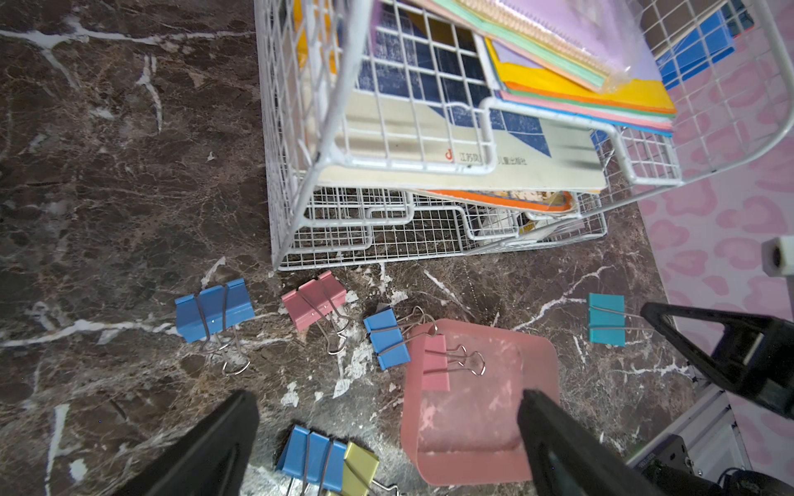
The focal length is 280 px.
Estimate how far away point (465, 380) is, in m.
0.312
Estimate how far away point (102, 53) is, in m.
0.238
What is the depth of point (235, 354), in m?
0.232
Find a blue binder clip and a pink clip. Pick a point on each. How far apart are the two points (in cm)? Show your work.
Blue binder clip: at (381, 324), depth ~ 28.0 cm
Pink clip: at (324, 288), depth ~ 25.3 cm
Difference across the image ~ 6.4 cm
Depth difference = 28.0 - 25.3 = 2.7 cm
Straight-line distance = sqrt(difference across the image**2 + depth difference**2) = sqrt(6.4**2 + 2.7**2) = 6.9 cm
